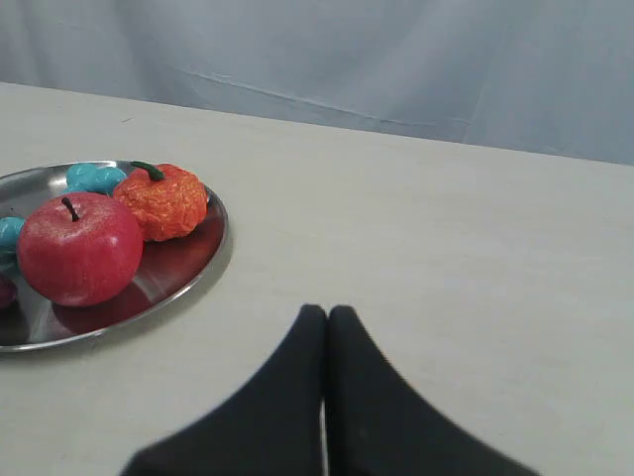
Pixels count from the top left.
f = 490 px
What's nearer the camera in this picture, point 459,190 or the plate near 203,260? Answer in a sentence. Comparing point 459,190 with the plate near 203,260, the nearer to the camera is the plate near 203,260.
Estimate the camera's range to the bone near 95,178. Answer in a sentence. Along the camera's viewing axis, the bone near 95,178 is 478 mm out.
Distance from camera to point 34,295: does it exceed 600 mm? no
